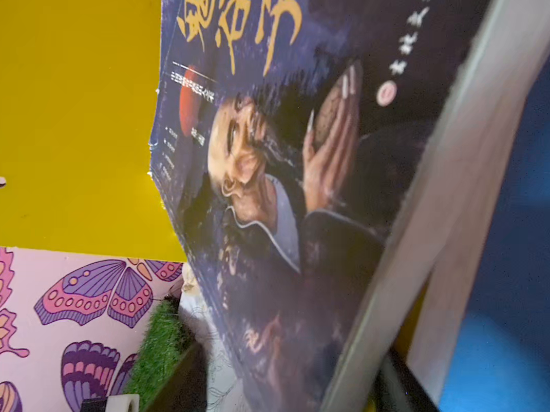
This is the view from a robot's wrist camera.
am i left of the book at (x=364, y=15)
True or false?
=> True
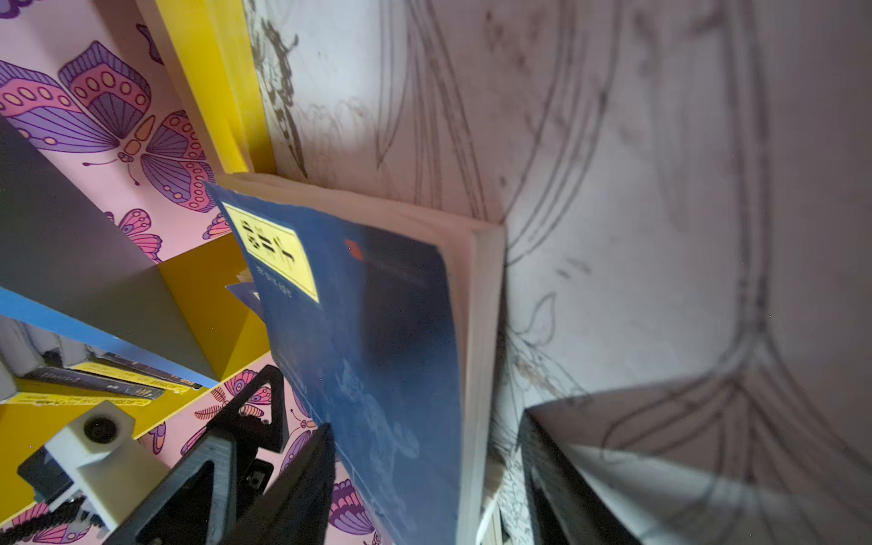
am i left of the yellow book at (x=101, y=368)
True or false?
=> False
